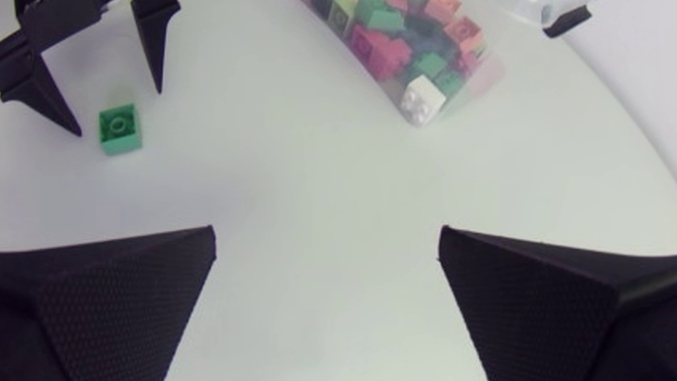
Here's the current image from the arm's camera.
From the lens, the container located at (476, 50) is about 221 millimeters away.
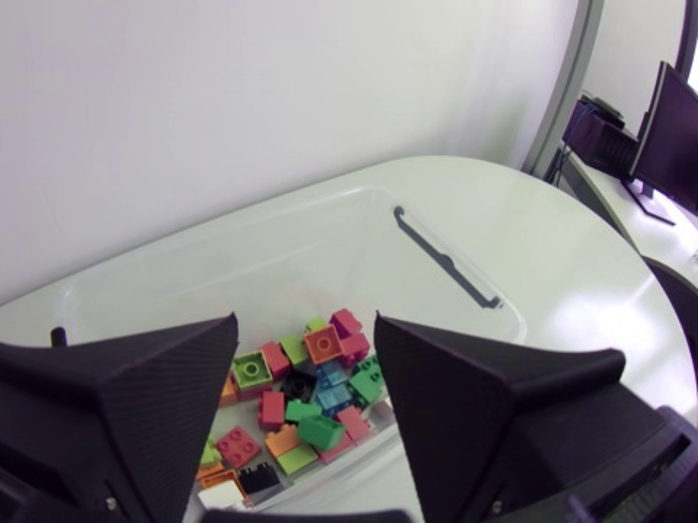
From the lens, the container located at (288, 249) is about 266 millimeters away.
